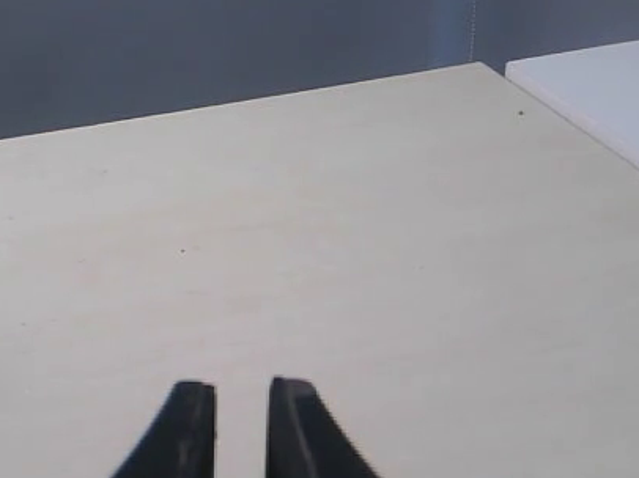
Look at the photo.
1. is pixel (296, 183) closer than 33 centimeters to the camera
no
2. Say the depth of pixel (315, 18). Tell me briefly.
Estimated at 87.5 centimeters.
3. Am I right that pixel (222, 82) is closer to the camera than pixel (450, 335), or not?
no
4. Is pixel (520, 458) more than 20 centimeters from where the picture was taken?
yes
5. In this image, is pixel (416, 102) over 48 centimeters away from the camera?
yes
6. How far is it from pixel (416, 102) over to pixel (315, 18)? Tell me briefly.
Estimated: 20.9 centimeters.
